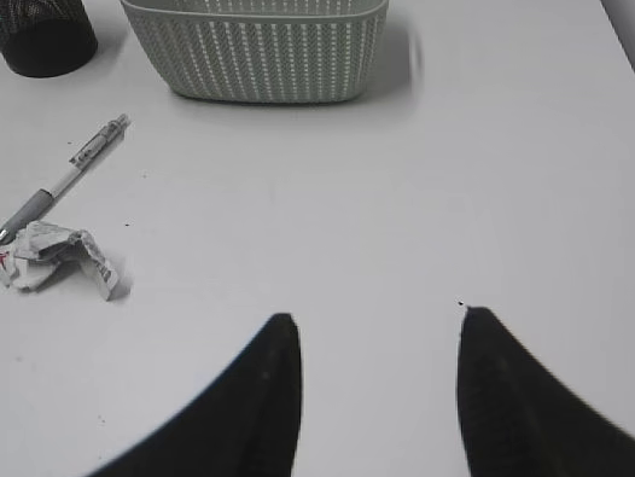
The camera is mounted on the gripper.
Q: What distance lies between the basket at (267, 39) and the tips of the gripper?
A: Approx. 14.4 in.
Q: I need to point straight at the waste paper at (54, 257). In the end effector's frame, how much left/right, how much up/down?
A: Left by 8.0 in, then down by 3.8 in.
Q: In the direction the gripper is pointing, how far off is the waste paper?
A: Approx. 9.6 in.
